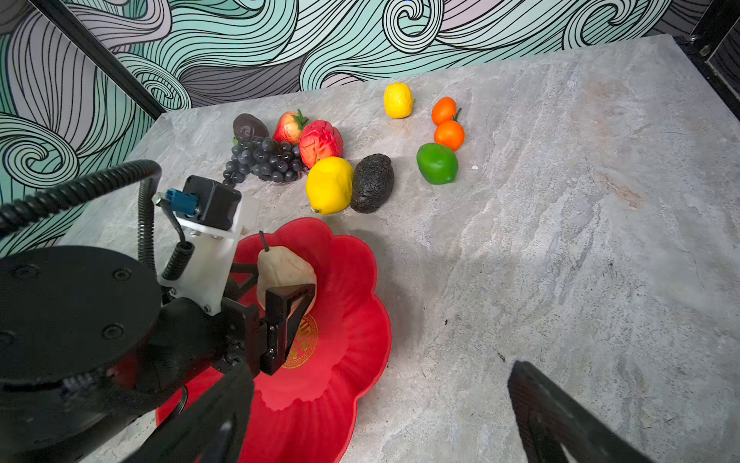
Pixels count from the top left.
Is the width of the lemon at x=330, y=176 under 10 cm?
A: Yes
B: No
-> A: Yes
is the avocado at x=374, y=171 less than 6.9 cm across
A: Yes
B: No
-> A: Yes
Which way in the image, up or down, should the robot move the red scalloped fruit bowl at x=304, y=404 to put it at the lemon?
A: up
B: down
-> A: up
